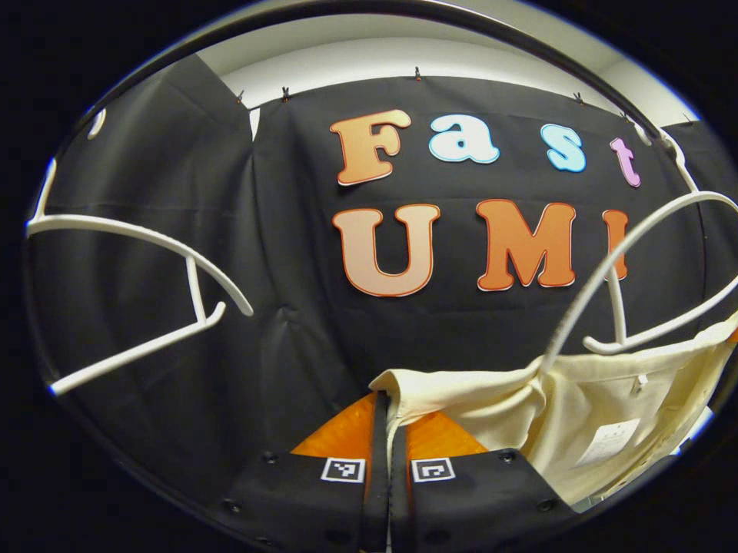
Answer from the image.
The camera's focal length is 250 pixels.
Please tell me the depth of the surface at (302, 361) as seen from the camera.
1. 83.0 centimetres 2. 40.5 centimetres
Answer: 1
Estimate the camera's range to the surface at (403, 381).
1. 25.0 centimetres 2. 11.9 centimetres
Answer: 2
please estimate depth for the surface at (596, 316)
1. 52.4 centimetres 2. 34.6 centimetres 3. 79.5 centimetres
Answer: 1
Between the surface at (294, 375) and the surface at (457, 107), what's the distance?
1. 65.1 centimetres 2. 222.6 centimetres 3. 120.3 centimetres 4. 35.2 centimetres
Answer: 3
Please determine how far apart the surface at (302, 361) and the surface at (596, 316) are.
1. 50.1 centimetres 2. 104.3 centimetres
Answer: 2
Looking from the camera, how much further away is the surface at (294, 375) than the surface at (489, 210)?
1. 82.0 centimetres 2. 17.0 centimetres 3. 7.7 centimetres 4. 37.3 centimetres
Answer: 2
How far is the surface at (404, 161) from me, looking through this camera?
1. 35.1 centimetres 2. 257.4 centimetres 3. 132.4 centimetres 4. 68.2 centimetres
Answer: 4
